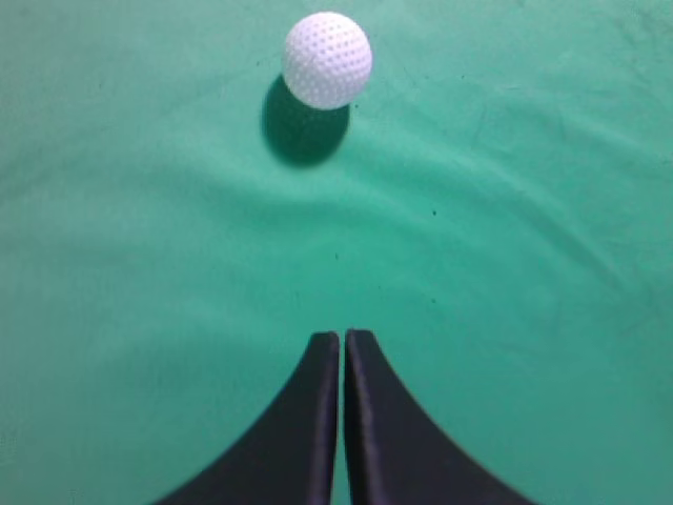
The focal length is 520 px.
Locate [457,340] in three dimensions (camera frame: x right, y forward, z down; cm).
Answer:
(5.6, 23.9, 4.8)

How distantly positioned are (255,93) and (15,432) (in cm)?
16.9

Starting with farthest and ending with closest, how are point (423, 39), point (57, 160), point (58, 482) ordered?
point (423, 39) → point (57, 160) → point (58, 482)

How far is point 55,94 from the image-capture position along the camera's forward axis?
0.221m

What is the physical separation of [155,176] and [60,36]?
0.073 m

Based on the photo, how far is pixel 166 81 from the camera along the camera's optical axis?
0.761 feet

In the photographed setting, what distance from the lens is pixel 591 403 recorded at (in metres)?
0.248

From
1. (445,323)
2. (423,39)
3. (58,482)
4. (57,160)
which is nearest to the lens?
(58,482)

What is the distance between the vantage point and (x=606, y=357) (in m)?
0.254

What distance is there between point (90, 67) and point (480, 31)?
190 millimetres

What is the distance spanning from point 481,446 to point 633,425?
0.080 meters

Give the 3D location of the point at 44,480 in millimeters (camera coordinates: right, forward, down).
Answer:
(-109, 195, 92)

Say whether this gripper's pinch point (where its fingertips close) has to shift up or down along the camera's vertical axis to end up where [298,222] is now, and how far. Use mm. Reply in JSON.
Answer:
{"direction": "up", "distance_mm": 38}

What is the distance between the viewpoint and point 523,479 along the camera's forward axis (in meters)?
0.234

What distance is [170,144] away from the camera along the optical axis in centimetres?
22.7

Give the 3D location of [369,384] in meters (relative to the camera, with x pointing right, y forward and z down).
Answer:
(0.006, 0.091, 0.026)

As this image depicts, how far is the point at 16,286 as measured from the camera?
20.5cm

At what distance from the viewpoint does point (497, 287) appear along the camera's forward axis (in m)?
0.248

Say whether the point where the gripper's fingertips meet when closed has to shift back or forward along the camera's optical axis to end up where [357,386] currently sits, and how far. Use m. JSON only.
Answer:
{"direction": "back", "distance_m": 0.029}

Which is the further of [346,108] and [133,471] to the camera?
[346,108]

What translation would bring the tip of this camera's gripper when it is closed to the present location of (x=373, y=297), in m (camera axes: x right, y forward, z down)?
(0.015, 0.114, -0.004)

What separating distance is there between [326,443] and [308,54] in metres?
0.168

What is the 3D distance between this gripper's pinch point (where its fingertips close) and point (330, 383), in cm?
2.9

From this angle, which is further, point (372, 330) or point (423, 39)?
point (423, 39)

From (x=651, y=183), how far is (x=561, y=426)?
137 mm

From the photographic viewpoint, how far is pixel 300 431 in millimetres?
77

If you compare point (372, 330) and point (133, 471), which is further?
point (372, 330)
